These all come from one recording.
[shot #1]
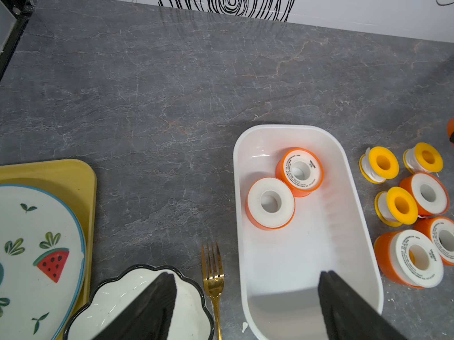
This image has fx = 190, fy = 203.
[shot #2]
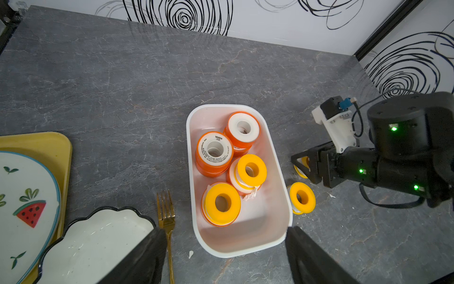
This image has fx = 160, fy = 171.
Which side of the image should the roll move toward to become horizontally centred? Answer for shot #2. left
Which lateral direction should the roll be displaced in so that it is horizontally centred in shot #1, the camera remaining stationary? left
